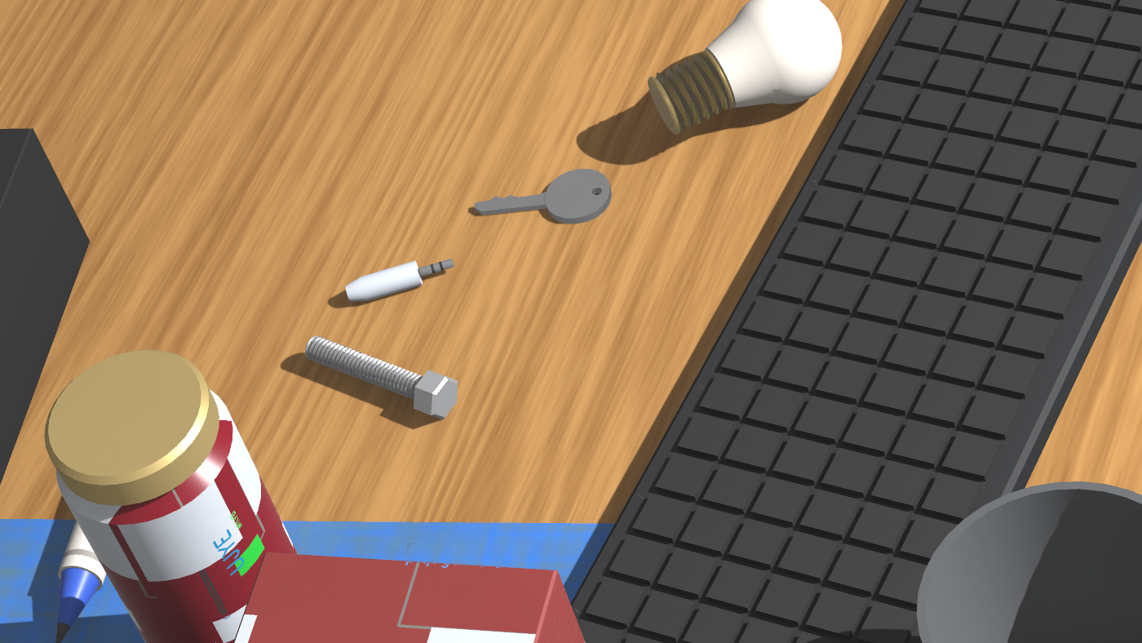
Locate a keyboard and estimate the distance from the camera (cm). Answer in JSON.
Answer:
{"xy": [894, 335], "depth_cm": 116.2}

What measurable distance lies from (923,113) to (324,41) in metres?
0.28

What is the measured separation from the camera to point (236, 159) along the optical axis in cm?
132.2

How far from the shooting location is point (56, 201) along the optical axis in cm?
127.8

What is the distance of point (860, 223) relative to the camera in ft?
3.93

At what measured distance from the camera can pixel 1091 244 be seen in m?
1.17

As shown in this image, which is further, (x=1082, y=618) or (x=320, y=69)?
(x=320, y=69)

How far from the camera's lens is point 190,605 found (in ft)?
3.49

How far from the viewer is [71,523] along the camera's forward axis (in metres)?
1.21

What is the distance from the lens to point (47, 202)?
127.0 centimetres

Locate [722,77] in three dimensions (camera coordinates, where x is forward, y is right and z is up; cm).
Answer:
(124.4, 5.9, 9.5)

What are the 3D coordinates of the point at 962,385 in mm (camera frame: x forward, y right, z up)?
(1140, 139, -23)

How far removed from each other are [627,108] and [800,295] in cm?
14.7

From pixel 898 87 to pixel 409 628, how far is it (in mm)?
413

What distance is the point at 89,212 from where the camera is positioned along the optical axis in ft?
4.33

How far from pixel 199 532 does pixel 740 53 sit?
1.065 ft

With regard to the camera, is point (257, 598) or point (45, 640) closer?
point (257, 598)

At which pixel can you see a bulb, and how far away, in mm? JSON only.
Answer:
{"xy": [753, 63], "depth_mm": 1242}

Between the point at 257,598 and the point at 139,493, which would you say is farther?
the point at 139,493
